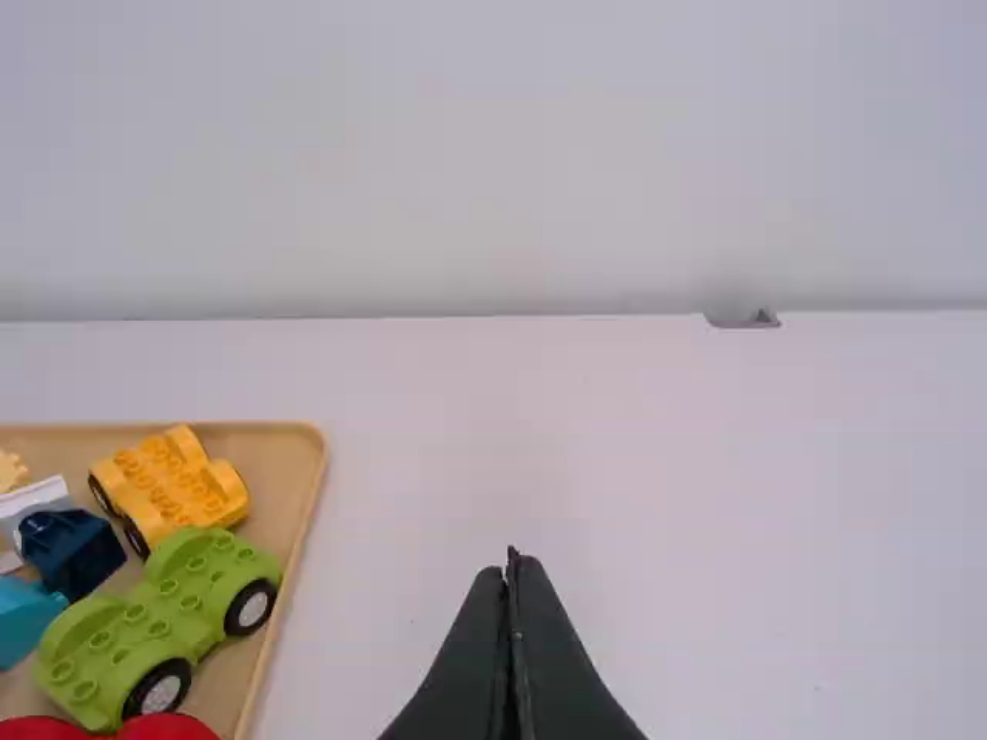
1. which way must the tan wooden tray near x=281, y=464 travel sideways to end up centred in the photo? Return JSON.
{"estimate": "right"}
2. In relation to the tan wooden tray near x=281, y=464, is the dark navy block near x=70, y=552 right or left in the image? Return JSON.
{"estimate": "left"}
